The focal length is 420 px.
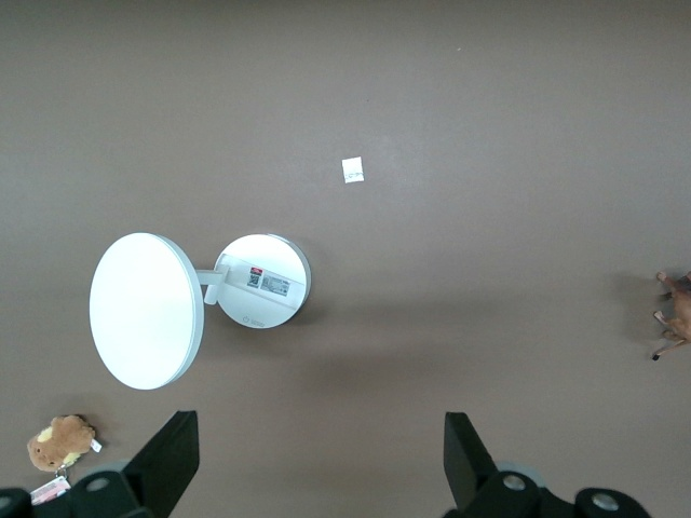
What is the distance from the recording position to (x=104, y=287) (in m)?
0.326

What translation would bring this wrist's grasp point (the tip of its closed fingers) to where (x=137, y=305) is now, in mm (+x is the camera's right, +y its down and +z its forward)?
(-148, -31, 148)

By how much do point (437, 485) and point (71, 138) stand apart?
2.197 ft

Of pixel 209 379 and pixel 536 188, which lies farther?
pixel 209 379

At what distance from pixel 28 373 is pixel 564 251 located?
0.740 metres

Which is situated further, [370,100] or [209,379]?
[209,379]

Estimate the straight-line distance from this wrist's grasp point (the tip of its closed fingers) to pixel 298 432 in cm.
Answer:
43.7

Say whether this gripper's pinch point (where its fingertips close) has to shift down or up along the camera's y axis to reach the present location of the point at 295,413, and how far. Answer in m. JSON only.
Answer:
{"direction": "down", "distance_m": 0.140}

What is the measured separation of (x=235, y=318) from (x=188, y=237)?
12.6 centimetres

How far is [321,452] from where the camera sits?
56.5 cm

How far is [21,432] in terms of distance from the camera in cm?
58.9

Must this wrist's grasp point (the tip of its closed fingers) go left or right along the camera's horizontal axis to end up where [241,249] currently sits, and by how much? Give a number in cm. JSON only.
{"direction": "left", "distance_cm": 12.2}

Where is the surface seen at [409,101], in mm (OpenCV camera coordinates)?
(75, -200, 516)

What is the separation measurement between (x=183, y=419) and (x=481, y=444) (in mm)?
97

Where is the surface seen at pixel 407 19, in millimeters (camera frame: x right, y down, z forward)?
(72, -297, 507)

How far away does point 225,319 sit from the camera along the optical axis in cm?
55.7

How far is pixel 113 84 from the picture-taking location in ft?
1.756

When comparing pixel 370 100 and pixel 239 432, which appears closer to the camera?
pixel 370 100

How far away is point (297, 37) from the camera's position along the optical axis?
51.6 centimetres

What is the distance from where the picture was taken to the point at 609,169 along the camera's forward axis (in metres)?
0.509

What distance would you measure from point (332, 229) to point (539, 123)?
28.6 centimetres

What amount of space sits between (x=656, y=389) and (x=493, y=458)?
22.5cm

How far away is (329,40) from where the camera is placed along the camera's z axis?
51.4cm

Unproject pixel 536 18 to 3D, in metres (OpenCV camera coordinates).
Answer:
(0.225, -0.294, 0.498)

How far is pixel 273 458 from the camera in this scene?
570 mm
